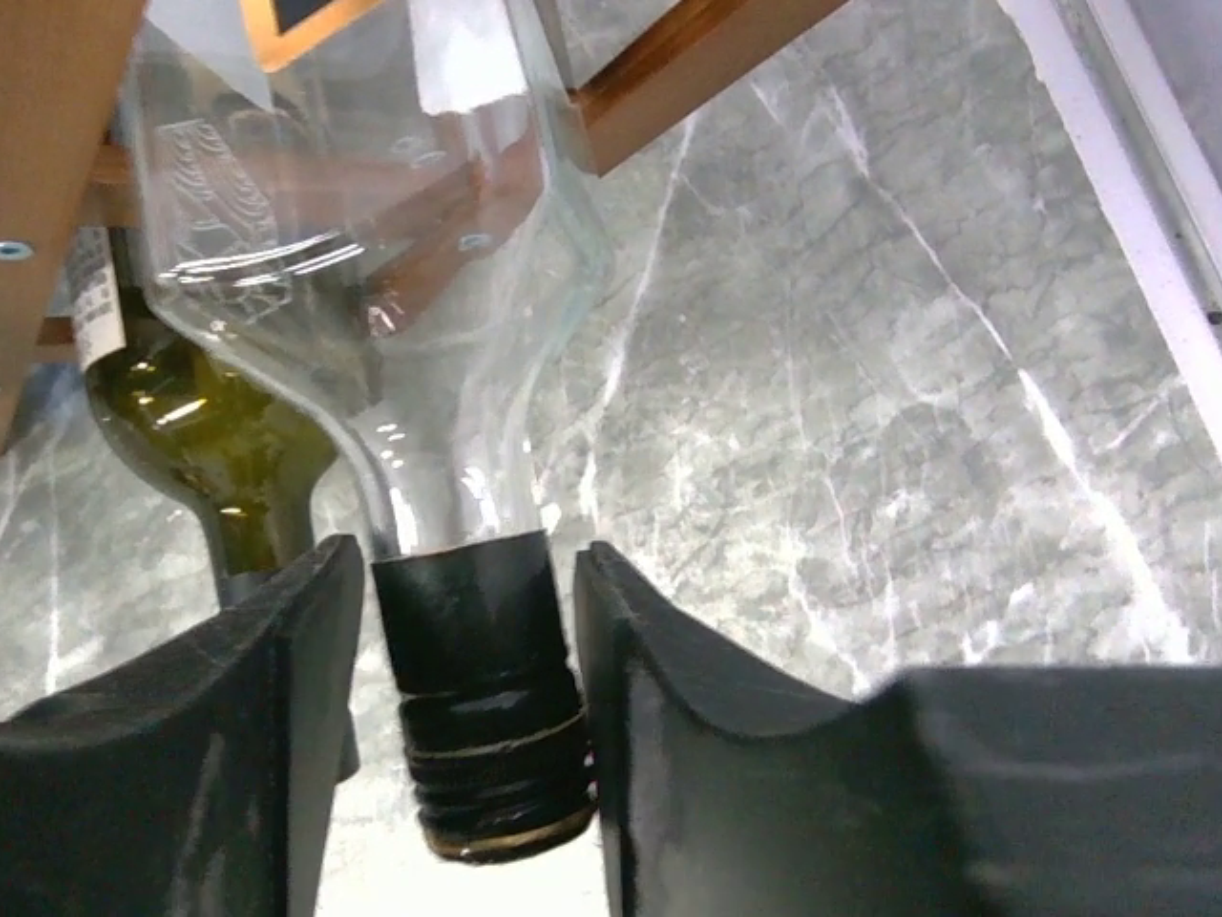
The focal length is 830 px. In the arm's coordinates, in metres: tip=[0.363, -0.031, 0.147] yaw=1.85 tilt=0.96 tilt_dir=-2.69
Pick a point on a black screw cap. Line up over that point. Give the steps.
Black screw cap: pixel (478, 648)
Spot straight below the gripper: (468, 558)
Error right in the picture ≈ 0.009 m
Error up in the picture ≈ -0.011 m
Picture right, in the arm's axes = (cos(yaw), sin(yaw)) = (cos(1.85), sin(1.85)) = (-0.276, 0.961)
Picture up, in the arm's axes = (-sin(yaw), cos(yaw)) = (-0.961, -0.276)
Move = error right · picture right + error up · picture up = 0.009 · (-0.276, 0.961) + (-0.011) · (-0.961, -0.276) = (0.008, 0.012) m
Target = tip + move = (0.363, -0.031) + (0.008, 0.012) = (0.371, -0.019) m
Distance to move = √(0.008² + 0.012²) = 0.014 m
Lined up before moving (within 0.02 m)? 0.014 < 0.02, so yes
